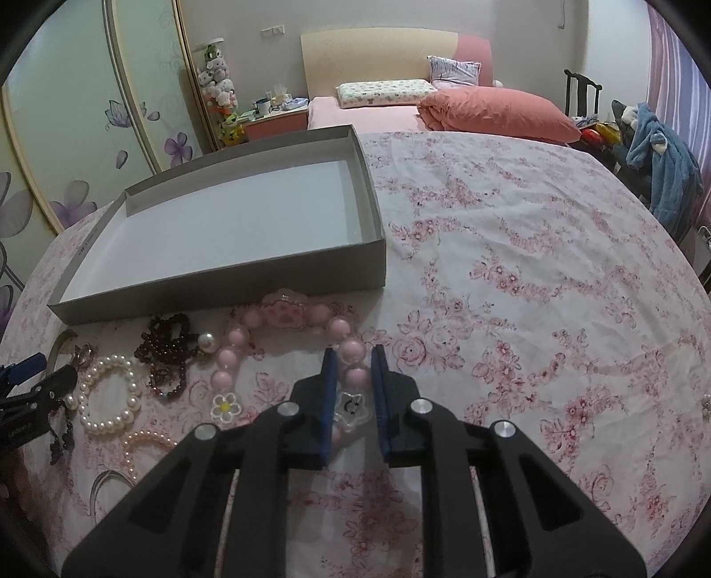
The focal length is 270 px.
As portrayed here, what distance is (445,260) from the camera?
0.540 feet

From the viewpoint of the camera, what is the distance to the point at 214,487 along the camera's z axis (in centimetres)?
4.8

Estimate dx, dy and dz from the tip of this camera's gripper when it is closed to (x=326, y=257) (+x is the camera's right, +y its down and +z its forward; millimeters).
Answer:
(-15, -52, 1)

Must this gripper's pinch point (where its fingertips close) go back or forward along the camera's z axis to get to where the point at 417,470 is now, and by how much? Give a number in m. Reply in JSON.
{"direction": "back", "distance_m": 0.036}

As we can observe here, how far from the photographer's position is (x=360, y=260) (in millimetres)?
136

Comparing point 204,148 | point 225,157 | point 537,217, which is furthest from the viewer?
point 204,148

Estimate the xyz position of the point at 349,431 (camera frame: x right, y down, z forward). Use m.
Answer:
(-0.002, 0.061, 0.107)

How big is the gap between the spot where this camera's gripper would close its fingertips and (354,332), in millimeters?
18

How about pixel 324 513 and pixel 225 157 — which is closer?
pixel 324 513

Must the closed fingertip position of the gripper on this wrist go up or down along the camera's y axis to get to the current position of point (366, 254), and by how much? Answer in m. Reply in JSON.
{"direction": "up", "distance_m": 0.054}

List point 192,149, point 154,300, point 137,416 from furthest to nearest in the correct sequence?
point 192,149
point 154,300
point 137,416

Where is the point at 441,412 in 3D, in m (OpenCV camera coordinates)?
(0.026, 0.036, 0.072)

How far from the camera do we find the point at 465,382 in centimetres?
11.5

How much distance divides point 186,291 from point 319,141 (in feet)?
0.710

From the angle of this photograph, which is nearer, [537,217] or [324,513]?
[324,513]

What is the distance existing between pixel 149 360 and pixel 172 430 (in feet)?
0.166

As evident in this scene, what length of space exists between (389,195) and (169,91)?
1993 millimetres

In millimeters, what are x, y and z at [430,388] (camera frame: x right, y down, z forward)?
(35, 45, 116)

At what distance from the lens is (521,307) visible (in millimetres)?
137

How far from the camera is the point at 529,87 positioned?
60.85 inches

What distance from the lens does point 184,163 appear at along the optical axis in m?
0.261

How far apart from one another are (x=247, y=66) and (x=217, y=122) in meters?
0.497

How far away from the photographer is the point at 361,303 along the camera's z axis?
0.150 m

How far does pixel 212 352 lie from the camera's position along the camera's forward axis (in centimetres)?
13.4

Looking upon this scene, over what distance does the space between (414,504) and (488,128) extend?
1.163 metres

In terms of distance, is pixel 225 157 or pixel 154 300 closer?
pixel 154 300
